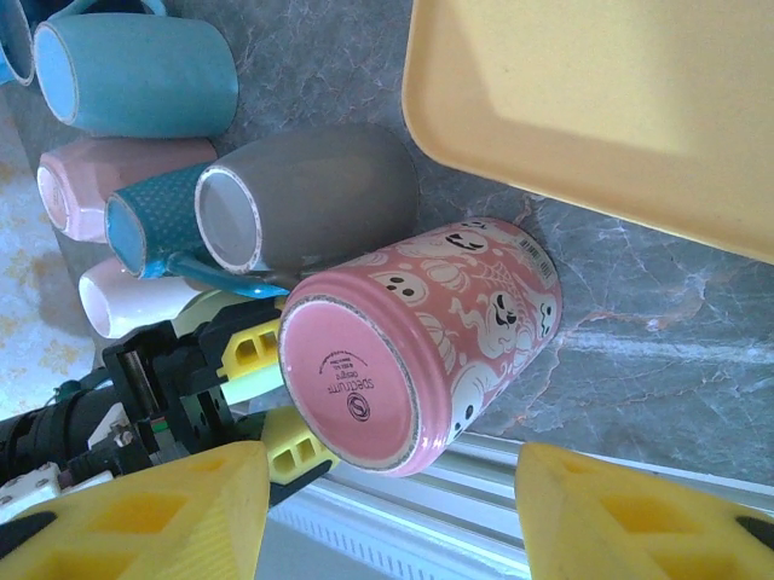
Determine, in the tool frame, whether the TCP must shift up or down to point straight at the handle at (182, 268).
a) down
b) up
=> a
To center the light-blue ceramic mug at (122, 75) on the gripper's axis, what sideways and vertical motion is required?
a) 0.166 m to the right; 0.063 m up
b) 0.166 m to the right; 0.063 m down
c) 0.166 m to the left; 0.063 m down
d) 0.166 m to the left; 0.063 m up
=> d
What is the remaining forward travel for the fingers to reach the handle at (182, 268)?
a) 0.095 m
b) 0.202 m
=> b
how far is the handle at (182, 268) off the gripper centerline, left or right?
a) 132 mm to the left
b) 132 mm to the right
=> a
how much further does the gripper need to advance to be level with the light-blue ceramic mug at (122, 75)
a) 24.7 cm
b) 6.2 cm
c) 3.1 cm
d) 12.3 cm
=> a
